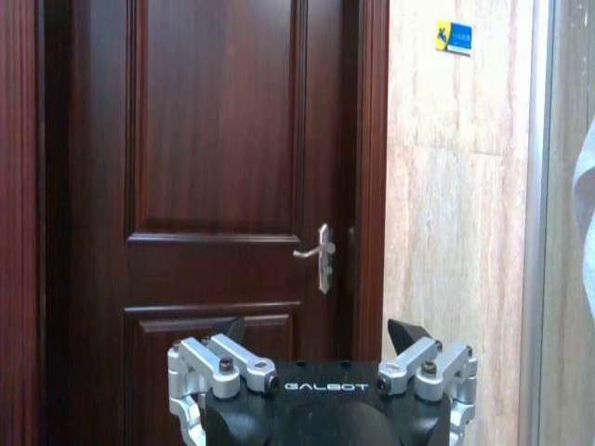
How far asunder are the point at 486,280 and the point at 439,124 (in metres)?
0.37

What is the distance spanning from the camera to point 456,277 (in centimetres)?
85.6

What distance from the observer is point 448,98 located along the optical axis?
85.6cm

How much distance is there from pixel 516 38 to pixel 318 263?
780 millimetres

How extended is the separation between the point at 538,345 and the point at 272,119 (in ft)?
2.96

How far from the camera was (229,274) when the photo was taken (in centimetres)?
80.1

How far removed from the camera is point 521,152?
2.994 ft

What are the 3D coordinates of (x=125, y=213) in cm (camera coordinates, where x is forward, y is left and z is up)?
(73.9, 42.8, 1.7)

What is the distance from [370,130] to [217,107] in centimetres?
39.9

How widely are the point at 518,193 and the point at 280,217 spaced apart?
71.3cm

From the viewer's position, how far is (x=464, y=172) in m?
0.86

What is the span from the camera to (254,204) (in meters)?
0.82

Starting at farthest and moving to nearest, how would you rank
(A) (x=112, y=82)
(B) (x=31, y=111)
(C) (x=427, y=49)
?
(C) (x=427, y=49) > (A) (x=112, y=82) > (B) (x=31, y=111)

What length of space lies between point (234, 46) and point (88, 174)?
1.405 ft

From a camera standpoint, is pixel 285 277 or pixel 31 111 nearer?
pixel 31 111

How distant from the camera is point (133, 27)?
0.74 m

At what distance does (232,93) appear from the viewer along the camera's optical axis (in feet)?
2.63

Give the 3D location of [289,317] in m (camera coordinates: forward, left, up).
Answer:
(0.840, 0.033, -0.196)

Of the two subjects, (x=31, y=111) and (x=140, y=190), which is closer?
(x=31, y=111)

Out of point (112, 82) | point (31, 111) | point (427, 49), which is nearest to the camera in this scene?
point (31, 111)

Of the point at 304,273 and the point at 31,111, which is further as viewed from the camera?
the point at 304,273

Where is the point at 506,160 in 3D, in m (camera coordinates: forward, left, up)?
(0.899, -0.606, 0.138)

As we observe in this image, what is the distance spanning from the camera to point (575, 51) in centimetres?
86.7
